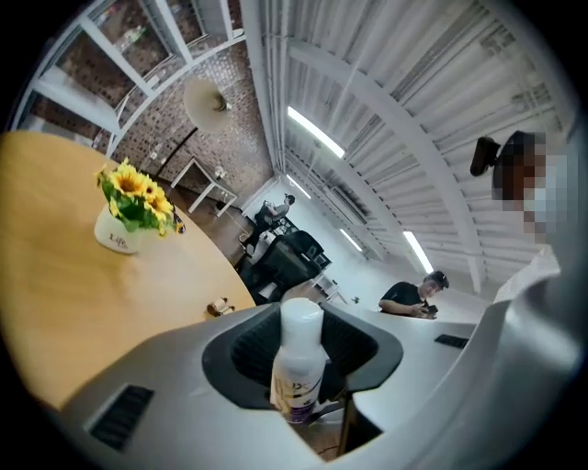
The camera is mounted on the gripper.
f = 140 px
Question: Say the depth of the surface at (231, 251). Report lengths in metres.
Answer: Roughly 2.52m

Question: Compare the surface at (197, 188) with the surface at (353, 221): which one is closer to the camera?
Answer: The surface at (197, 188)

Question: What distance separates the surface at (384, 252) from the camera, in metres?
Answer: Roughly 4.61m

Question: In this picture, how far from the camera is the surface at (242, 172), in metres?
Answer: Roughly 3.93m

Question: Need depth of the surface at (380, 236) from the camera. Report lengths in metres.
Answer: Roughly 4.21m

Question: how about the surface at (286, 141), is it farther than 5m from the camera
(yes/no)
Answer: No

